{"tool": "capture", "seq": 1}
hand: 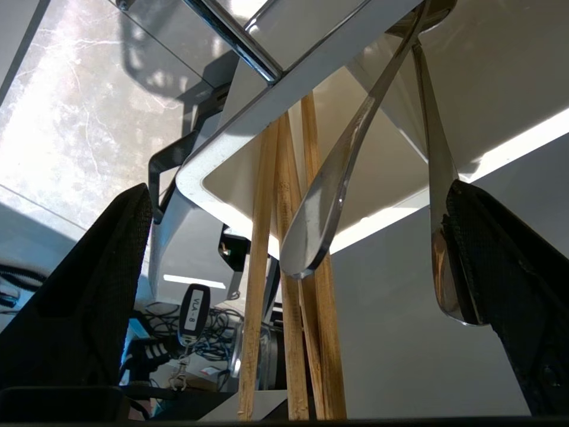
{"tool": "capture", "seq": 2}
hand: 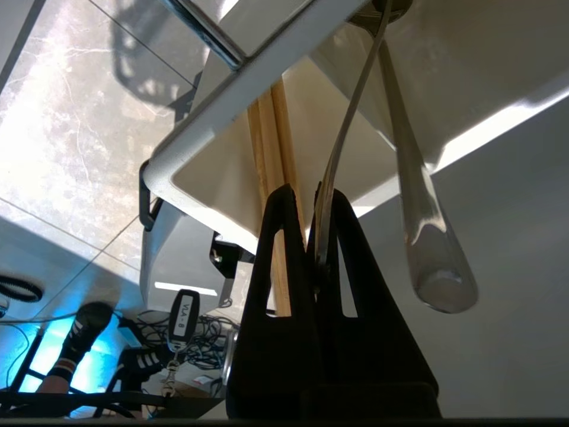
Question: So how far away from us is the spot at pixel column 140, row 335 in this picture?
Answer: About 1447mm.

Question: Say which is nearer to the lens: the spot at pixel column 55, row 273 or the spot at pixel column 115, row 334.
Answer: The spot at pixel column 55, row 273.

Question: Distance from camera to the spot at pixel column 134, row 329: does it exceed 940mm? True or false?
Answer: True.

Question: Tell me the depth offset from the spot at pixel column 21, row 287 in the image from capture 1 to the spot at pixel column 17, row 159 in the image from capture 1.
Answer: About -373mm.

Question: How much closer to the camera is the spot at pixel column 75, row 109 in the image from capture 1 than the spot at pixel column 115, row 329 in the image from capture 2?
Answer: 593mm.

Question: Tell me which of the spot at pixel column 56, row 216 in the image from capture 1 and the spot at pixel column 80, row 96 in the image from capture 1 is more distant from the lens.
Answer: The spot at pixel column 56, row 216 in the image from capture 1.

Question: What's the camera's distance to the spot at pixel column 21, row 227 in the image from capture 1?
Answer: About 1083mm.

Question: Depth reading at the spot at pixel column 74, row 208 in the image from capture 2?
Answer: About 989mm.

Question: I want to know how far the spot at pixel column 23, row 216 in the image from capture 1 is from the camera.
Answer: About 1052mm.

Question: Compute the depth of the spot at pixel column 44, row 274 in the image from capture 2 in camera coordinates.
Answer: About 1204mm.

